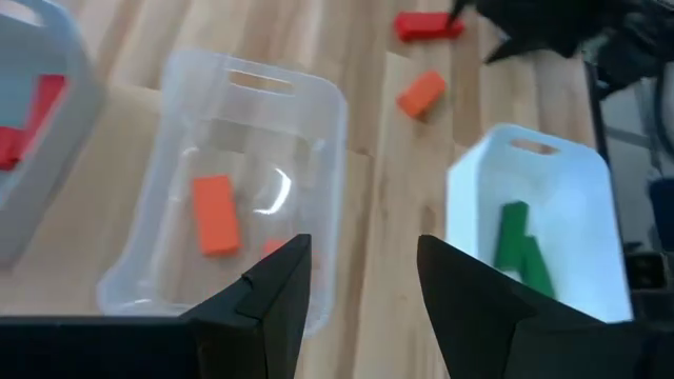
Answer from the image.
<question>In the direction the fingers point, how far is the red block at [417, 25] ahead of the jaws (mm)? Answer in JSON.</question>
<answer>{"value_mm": 367}</answer>
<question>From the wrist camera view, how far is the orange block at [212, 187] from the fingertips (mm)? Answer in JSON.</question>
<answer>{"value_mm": 201}</answer>
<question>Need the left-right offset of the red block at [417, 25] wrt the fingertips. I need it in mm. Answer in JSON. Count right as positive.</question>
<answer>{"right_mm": 84}</answer>
